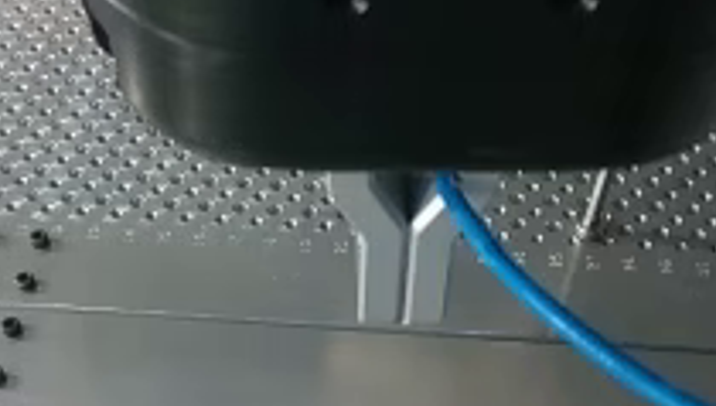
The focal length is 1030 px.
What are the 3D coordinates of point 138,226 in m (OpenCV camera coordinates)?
(-0.124, 0.013, 0.582)

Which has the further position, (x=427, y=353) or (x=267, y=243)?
(x=267, y=243)

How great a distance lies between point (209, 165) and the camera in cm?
61.7

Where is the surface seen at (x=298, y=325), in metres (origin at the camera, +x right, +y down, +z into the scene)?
(-0.031, 0.065, 0.540)

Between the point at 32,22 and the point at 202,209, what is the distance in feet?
0.697

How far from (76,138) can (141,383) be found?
7.34 inches

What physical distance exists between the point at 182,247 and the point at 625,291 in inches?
9.61

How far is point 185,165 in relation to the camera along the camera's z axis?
61.6cm

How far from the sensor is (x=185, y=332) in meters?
0.533

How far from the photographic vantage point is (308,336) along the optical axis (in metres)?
0.536

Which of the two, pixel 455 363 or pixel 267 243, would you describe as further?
pixel 267 243

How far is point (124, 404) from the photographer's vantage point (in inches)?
19.78

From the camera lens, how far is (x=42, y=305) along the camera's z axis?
0.542 meters

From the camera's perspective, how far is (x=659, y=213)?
60.6 cm

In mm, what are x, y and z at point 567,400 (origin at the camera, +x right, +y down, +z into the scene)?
(104, 99, 516)

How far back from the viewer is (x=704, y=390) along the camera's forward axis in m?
0.524

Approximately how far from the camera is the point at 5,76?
66.4 cm

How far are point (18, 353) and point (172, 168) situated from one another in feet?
0.488

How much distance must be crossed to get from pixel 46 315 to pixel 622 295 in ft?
1.010

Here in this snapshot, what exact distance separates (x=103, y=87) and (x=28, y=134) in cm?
6.0
